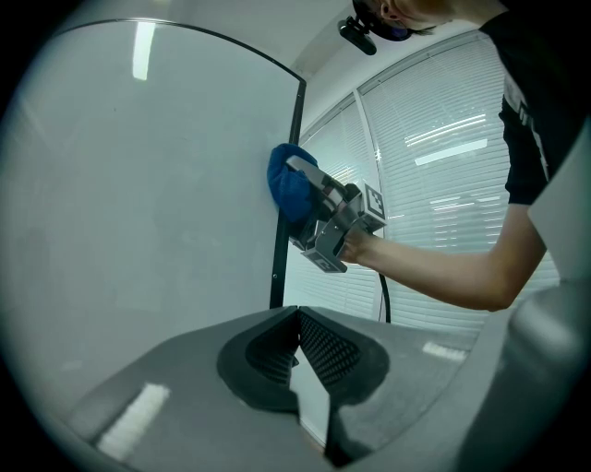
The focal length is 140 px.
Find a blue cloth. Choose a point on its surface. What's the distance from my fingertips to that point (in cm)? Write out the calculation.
Where the fingertips would meet: pixel (306, 299), depth: about 11.0 cm
Blue cloth: pixel (290, 187), depth: about 18.3 cm
Forward = object depth - fingertip depth = 18.3 - 11.0 = 7.3 cm
Right of the fingertips: about -1.7 cm
Down from the fingertips: about -11.8 cm
Total distance = sqrt(forward^2 + right^2 + down^2) = sqrt(7.3^2 + (-1.7)^2 + (-11.8)^2) = 14.0 cm
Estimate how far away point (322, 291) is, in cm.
75.0
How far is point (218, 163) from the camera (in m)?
0.16
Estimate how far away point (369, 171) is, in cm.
59.9
